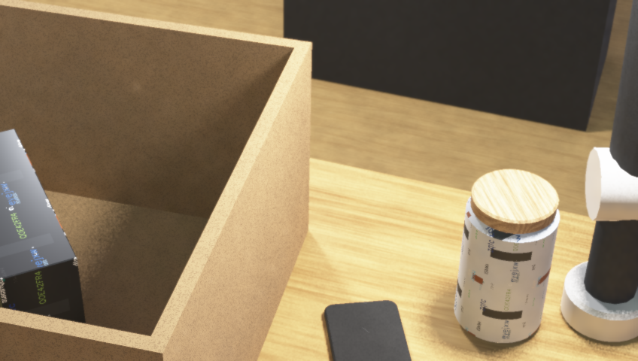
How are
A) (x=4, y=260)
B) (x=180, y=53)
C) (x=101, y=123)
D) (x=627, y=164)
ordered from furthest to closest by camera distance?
(x=101, y=123) → (x=180, y=53) → (x=627, y=164) → (x=4, y=260)

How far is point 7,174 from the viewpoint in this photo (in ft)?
3.41

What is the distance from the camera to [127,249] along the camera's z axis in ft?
3.99

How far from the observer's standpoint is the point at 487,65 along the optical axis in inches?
101.61

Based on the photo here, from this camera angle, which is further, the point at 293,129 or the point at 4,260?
the point at 293,129

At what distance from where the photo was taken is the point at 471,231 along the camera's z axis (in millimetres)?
1068

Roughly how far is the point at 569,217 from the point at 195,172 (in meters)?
0.39

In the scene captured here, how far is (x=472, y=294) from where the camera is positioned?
1.10 metres

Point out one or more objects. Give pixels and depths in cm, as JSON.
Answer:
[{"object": "jar", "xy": [506, 256], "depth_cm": 105.6}]

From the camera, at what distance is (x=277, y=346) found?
1118mm

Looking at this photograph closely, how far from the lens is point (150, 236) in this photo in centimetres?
123.1

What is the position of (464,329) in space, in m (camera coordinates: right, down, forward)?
(0.133, 0.136, 1.132)

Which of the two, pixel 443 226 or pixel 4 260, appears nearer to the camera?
pixel 4 260

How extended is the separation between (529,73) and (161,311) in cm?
156.7

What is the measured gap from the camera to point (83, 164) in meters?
1.25

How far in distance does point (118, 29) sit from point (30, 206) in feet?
0.70

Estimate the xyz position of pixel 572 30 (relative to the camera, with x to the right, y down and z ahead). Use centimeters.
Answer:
(50.7, -30.0, 247.2)

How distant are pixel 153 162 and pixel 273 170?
223 millimetres
